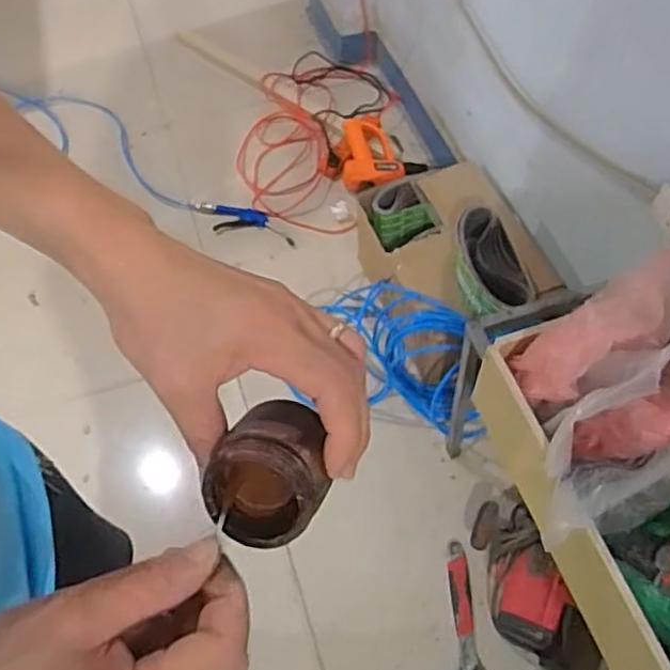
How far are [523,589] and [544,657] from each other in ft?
0.36

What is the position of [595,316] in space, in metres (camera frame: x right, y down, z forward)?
(0.276, -0.019, 0.728)

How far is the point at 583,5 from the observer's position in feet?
3.89

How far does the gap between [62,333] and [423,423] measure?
0.85 m

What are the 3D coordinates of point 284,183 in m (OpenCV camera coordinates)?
(-0.134, -0.406, 1.848)

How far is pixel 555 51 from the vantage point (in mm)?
1275

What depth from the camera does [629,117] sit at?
1.17m

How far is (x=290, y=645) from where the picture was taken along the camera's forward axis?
4.117ft

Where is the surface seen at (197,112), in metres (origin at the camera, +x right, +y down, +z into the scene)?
(-0.411, -0.663, 2.062)

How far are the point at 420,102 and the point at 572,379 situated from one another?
119.8 centimetres

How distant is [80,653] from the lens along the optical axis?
26.2 centimetres

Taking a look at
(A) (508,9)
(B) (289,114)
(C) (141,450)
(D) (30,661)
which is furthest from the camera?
(B) (289,114)

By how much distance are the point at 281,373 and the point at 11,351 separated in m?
1.42

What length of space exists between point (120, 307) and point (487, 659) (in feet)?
3.52

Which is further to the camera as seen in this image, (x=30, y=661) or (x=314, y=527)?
(x=314, y=527)

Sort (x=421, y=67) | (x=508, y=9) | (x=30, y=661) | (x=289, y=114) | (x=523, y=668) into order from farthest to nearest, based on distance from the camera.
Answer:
(x=289, y=114), (x=421, y=67), (x=508, y=9), (x=523, y=668), (x=30, y=661)

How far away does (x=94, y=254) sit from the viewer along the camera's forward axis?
338 millimetres

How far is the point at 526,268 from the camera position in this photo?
4.275 ft

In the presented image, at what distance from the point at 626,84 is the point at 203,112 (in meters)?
1.27

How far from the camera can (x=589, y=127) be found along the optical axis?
124.1 centimetres

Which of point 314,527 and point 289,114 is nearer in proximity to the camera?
point 314,527

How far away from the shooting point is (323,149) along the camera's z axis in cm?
184.0

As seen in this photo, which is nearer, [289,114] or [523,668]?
[523,668]
